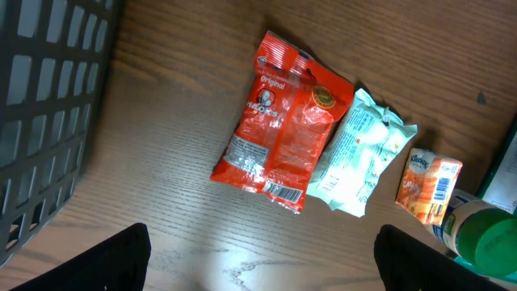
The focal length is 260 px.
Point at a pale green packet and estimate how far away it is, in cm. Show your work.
Location: (372, 137)
Edges: (328, 203), (388, 109)
Size in the image = √((388 − 328)² + (203 − 109)²) = 112 px
True size ≈ 12.6 cm
Depth = focal length × true size ÷ size in the image = 260 × 12.6 ÷ 112 = 29.2 cm
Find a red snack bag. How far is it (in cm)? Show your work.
Location: (300, 97)
Edges: (260, 191), (311, 58)
Size in the image = √((311 − 260)² + (191 − 58)²) = 142 px
True size ≈ 14.9 cm
Depth = focal length × true size ÷ size in the image = 260 × 14.9 ÷ 142 = 27.3 cm
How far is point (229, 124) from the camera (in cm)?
29.5
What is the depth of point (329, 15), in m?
0.277
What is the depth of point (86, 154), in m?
0.285
